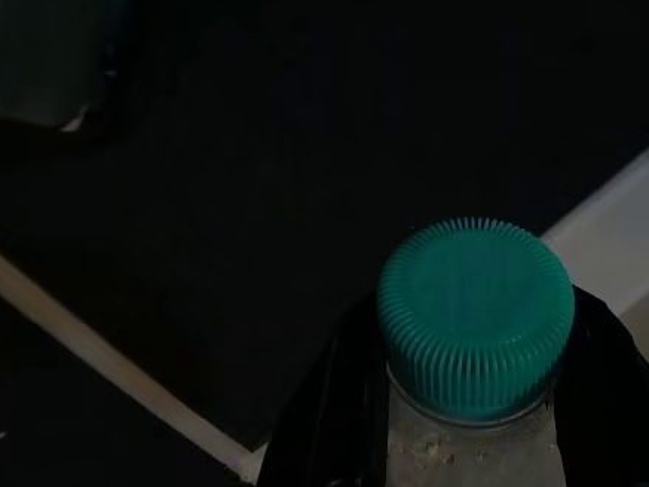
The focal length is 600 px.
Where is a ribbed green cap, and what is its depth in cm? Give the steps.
Location: (475, 297)
Endpoints: (475, 219), (475, 420)
Span in pixels = 420 - 219 = 201 px
Actual span ~ 3.1 cm
Depth = focal length * actual span / span in pixels = 600 * 3.1 / 201 = 9.3 cm
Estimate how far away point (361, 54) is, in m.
0.535
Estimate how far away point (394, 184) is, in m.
0.572
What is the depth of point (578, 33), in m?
0.572
